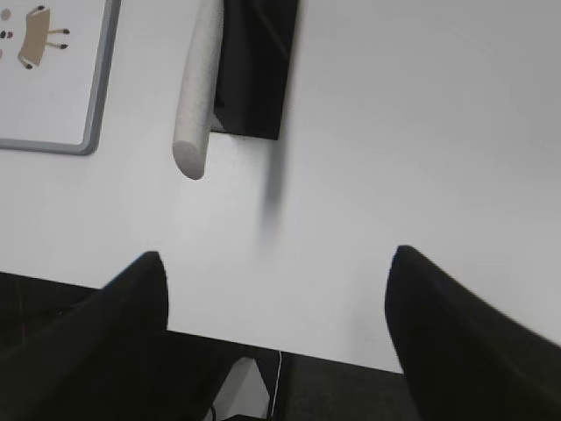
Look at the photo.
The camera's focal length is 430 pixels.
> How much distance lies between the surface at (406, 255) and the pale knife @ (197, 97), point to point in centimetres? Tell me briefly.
I'd say 19.1 cm.
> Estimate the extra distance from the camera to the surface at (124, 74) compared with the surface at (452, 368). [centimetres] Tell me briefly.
Depth difference is 34.3 cm.
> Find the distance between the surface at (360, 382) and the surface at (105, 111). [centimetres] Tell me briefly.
Around 88.4 cm.
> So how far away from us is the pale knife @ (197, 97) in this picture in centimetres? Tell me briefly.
Roughly 26.5 cm.
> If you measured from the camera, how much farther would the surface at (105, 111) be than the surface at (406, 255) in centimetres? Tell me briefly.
31.2 cm, approximately.
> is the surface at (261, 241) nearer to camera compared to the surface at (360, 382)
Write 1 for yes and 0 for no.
1
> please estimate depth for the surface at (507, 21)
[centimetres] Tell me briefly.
Its depth is about 41.4 cm.
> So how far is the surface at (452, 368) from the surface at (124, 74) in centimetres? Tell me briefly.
41.9 cm
